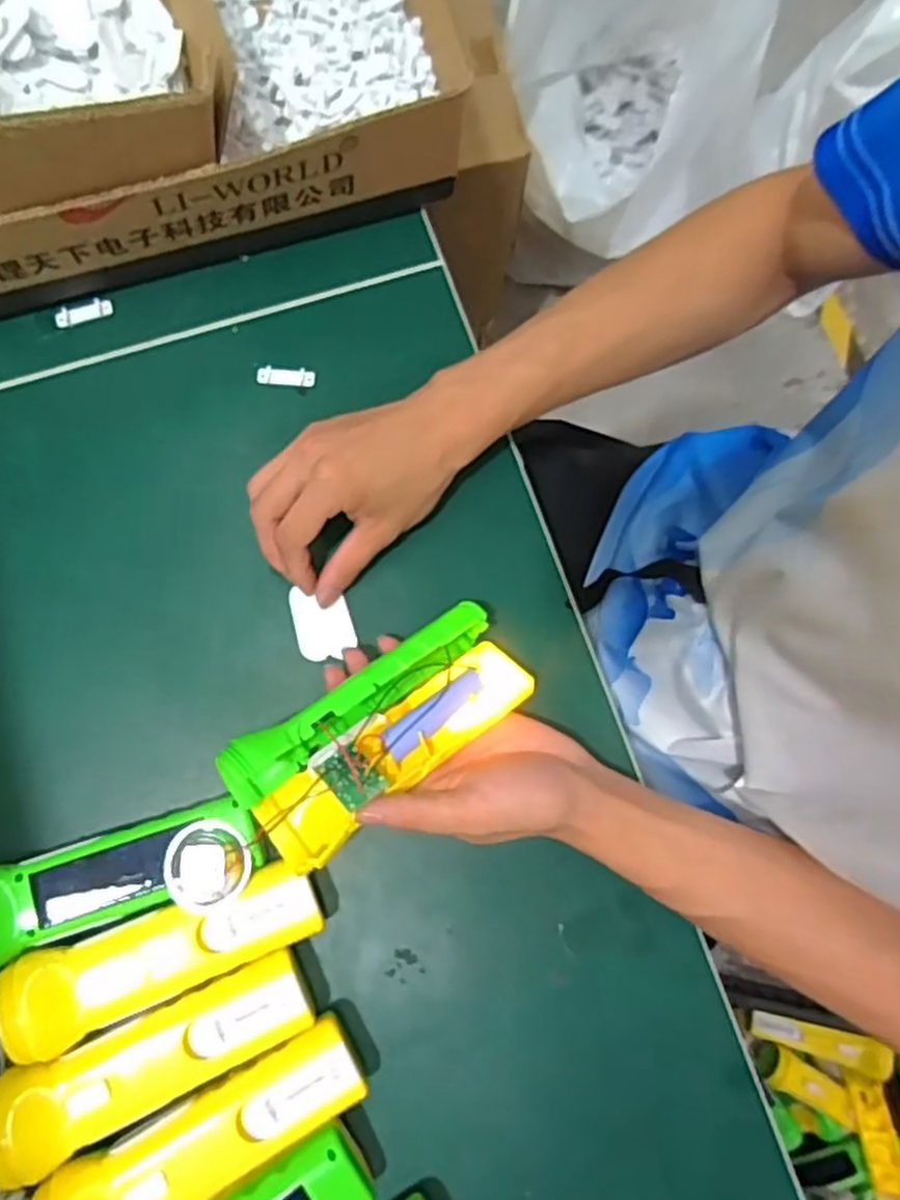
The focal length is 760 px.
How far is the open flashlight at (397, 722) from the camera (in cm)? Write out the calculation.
Endpoints: (235, 803), (488, 615)
Real size ≈ 16.6 cm
Apparent size = √((488 − 235)² + (803 − 615)²) = 315 px
Depth = focal length × real size ÷ apparent size = 760 × 16.6 ÷ 315 = 40.1 cm
